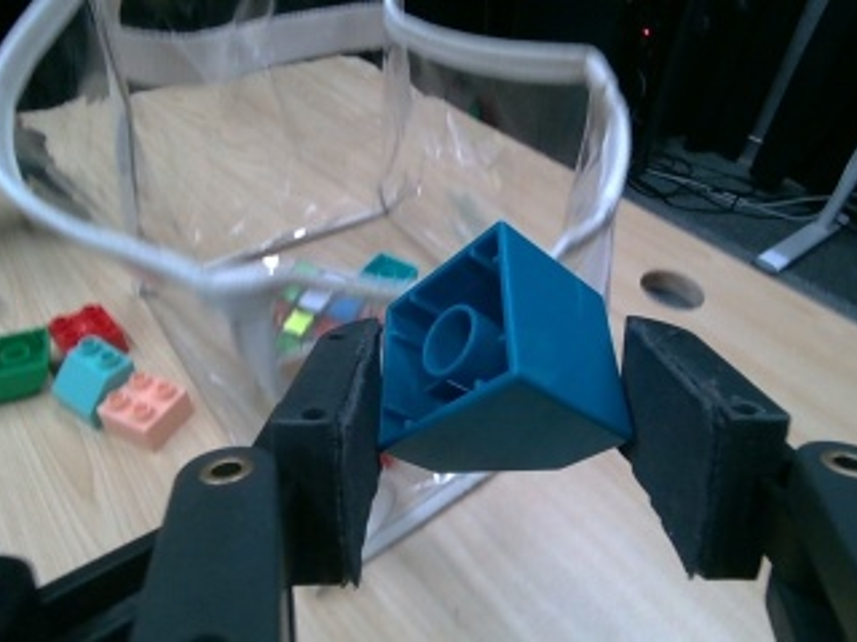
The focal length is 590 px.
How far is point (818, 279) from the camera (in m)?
1.67
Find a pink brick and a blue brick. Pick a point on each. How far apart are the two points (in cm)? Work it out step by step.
Pink brick: at (145, 407), depth ≈ 29.8 cm
Blue brick: at (95, 373), depth ≈ 30.3 cm
Gap in the image plane ≈ 3.4 cm
Depth gap = 30.3 - 29.8 = 0.5 cm
Distance = √(gap in the image plane² + depth gap²) = √(3.4² + 0.5²) = 3.4 cm
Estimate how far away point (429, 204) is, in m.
0.48
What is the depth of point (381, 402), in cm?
9.6
